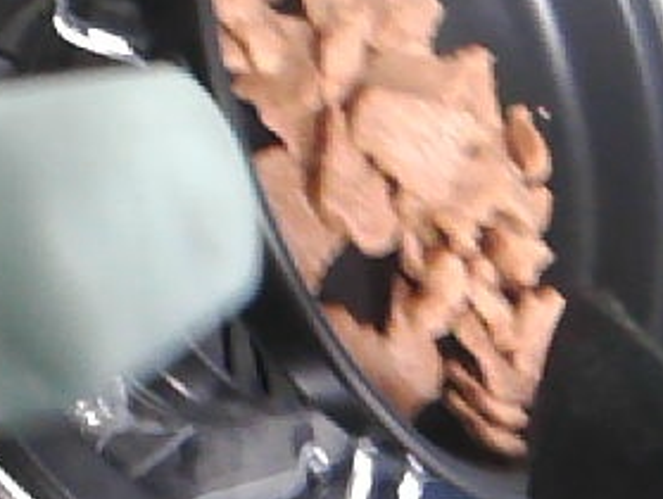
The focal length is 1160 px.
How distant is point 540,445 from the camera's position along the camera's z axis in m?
0.11

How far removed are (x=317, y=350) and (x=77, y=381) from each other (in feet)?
0.25

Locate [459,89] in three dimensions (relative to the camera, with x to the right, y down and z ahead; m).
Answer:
(0.025, -0.031, 0.229)

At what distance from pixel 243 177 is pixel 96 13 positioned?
61 mm

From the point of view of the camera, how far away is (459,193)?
0.23m

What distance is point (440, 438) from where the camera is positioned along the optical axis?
0.711 ft

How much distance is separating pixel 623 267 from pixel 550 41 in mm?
58

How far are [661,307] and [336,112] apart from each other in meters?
0.10

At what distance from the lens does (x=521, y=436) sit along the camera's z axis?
0.744 ft

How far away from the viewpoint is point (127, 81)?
0.12 meters

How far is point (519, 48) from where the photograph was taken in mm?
294

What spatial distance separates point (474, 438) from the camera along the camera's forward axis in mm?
222

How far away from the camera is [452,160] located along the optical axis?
0.735 ft

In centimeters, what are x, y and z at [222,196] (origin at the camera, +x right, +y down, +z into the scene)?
(-1.3, -0.6, 13.4)

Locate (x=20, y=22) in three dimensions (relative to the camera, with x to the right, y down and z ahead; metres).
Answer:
(-0.056, -0.041, 0.203)

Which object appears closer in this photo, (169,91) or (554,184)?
(169,91)

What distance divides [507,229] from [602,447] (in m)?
0.14

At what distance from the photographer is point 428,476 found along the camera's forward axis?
0.629 feet

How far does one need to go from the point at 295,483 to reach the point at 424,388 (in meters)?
0.05
